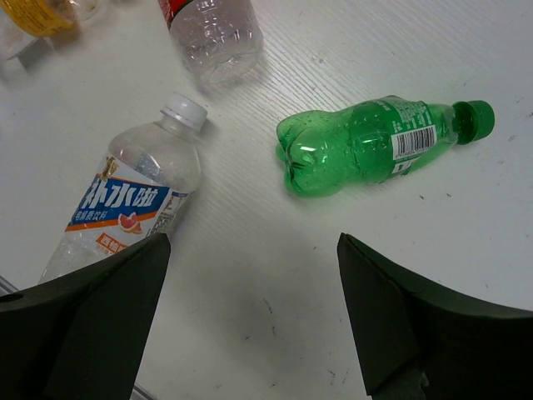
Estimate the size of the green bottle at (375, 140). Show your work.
Physical size ≈ 15.8 cm
Opposite edges: (283, 161), (493, 114)
Size in the image = sqrt((493 - 283)^2 + (161 - 114)^2) = 215 px
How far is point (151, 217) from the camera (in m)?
0.227
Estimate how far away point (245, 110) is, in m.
0.274
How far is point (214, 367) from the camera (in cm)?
30.0
